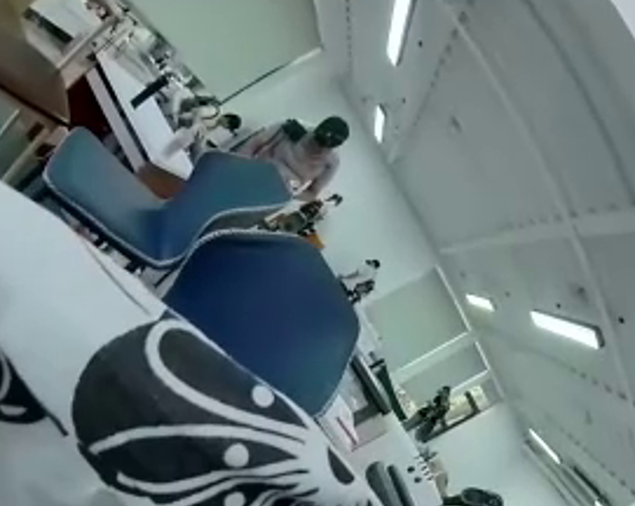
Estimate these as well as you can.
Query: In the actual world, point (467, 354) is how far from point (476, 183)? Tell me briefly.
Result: Just about 2.70 meters.
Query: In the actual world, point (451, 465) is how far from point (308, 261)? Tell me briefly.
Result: Just about 5.52 meters.
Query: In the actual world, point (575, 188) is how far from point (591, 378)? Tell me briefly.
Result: Just about 2.25 meters.
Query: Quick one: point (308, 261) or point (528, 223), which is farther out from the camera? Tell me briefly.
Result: Point (528, 223) lies farther out.
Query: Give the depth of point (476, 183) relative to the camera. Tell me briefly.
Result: It's roughly 4.10 meters from the lens.
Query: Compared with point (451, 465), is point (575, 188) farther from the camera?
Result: No
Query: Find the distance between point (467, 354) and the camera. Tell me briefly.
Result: Roughly 5.15 meters from the viewpoint.
